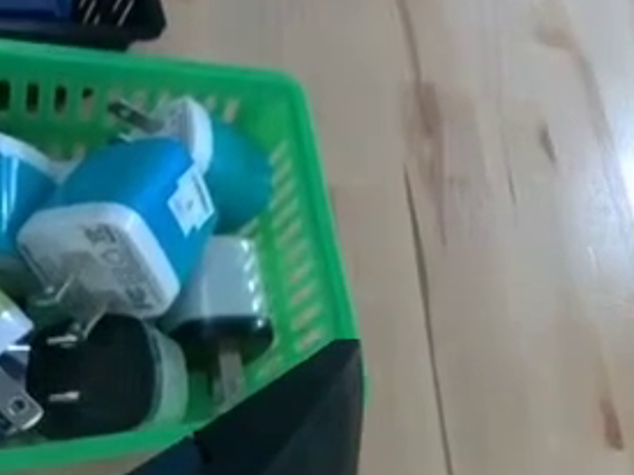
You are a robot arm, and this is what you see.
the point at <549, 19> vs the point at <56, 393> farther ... the point at <549, 19>
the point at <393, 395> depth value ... 27.3 centimeters
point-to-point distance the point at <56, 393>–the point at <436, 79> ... 23.5 centimeters
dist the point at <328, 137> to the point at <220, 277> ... 10.4 centimeters
